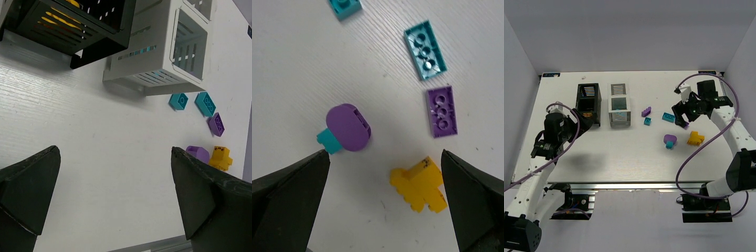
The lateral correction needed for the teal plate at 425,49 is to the right.
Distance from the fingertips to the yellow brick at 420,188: 0.148 m.
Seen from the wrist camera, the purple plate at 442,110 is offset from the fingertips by 0.070 m right.
